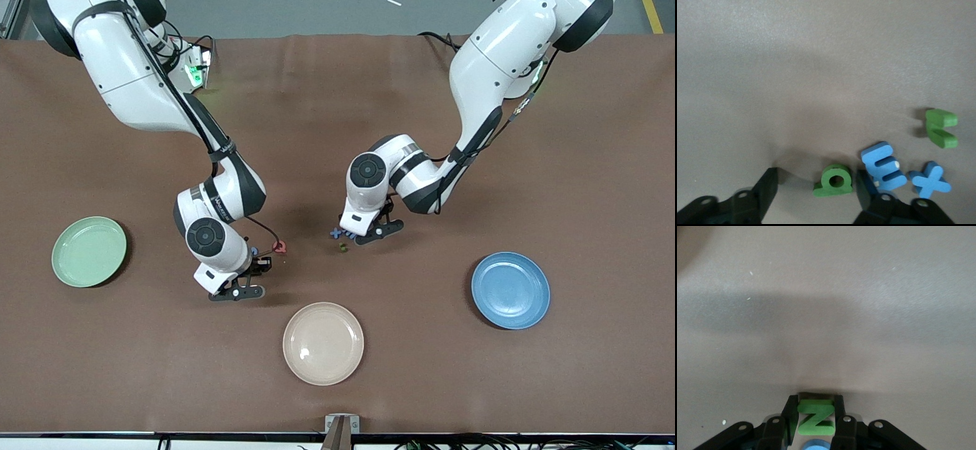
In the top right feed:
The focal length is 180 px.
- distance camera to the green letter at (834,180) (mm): 148
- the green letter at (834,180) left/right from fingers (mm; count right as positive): 16
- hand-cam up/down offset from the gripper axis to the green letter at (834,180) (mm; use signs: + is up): 9
